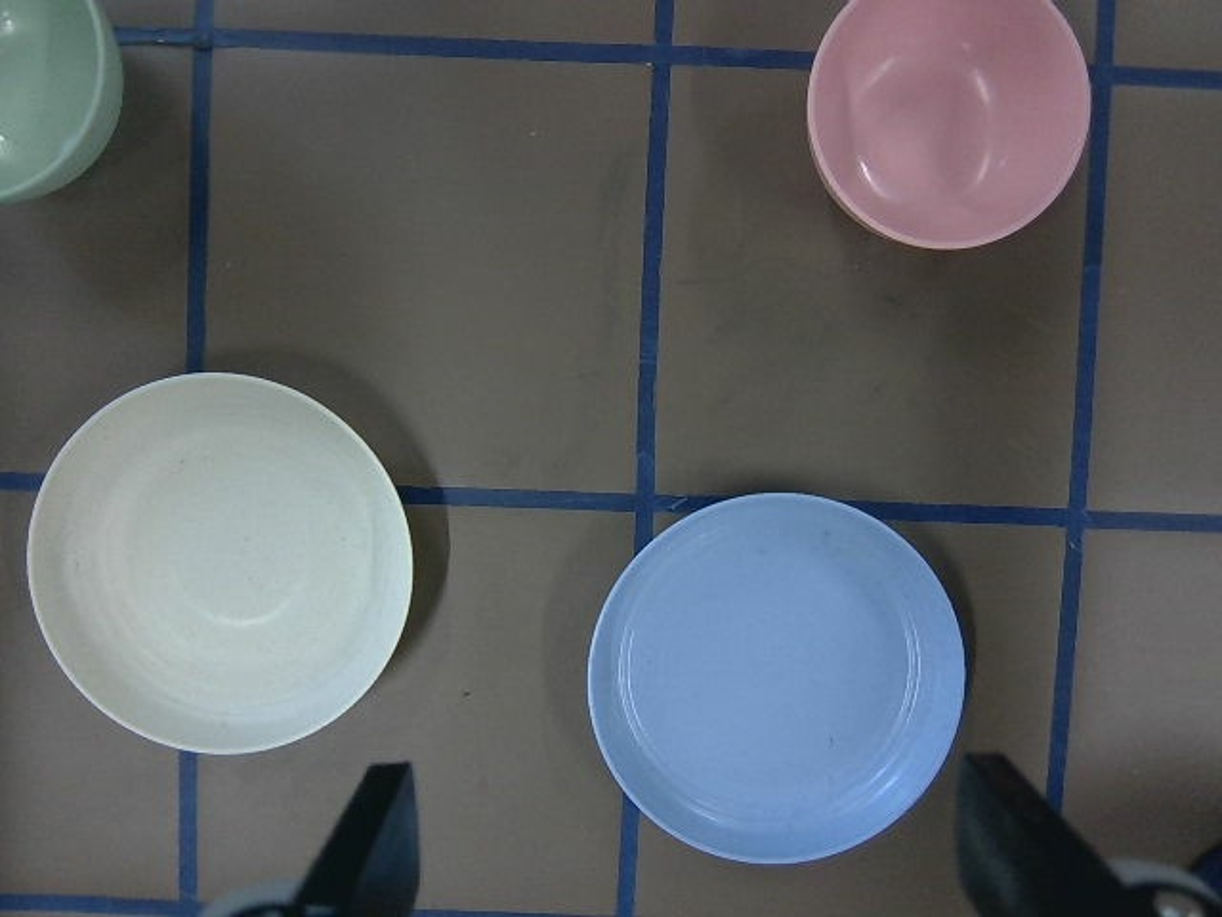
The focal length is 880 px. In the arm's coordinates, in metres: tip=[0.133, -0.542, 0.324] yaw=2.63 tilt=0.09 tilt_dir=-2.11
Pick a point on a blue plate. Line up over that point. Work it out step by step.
Blue plate: pixel (778, 648)
Going straight down, the gripper lands at: (639, 567)
Gap right in the picture ≈ 0.076 m
Gap up in the picture ≈ -0.049 m
Picture right, in the arm's axes = (cos(yaw), sin(yaw)) = (cos(2.63), sin(2.63)) = (-0.872, 0.490)
Picture up, in the arm's axes = (-sin(yaw), cos(yaw)) = (-0.490, -0.872)
Move = gap right × picture right + gap up × picture up = 0.076 × (-0.872, 0.490) + (-0.049) × (-0.490, -0.872) = (-0.042, 0.080) m
Goal = tip + move = (0.133, -0.542) + (-0.042, 0.080) = (0.091, -0.462) m
Length of the move = √((-0.042)² + 0.080²) = 0.090 m
Lined up to begin with (within 0.02 m)? 0.090 ≥ 0.02, so no
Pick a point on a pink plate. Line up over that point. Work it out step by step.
Pink plate: pixel (948, 106)
Going straight down, the gripper lands at: (639, 567)
Gap right in the picture ≈ 0.170 m
Gap up in the picture ≈ 0.245 m
Picture right, in the arm's axes = (cos(yaw), sin(yaw)) = (cos(2.63), sin(2.63)) = (-0.872, 0.490)
Picture up, in the arm's axes = (-sin(yaw), cos(yaw)) = (-0.490, -0.872)
Move = gap right × picture right + gap up × picture up = 0.170 × (-0.872, 0.490) + 0.245 × (-0.490, -0.872) = (-0.268, -0.130) m
Goal = tip + move = (0.133, -0.542) + (-0.268, -0.130) = (-0.135, -0.672) m
Length of the move = √((-0.268)² + (-0.130)²) = 0.298 m
Lined up to begin with (within 0.02 m)? 0.298 ≥ 0.02, so no
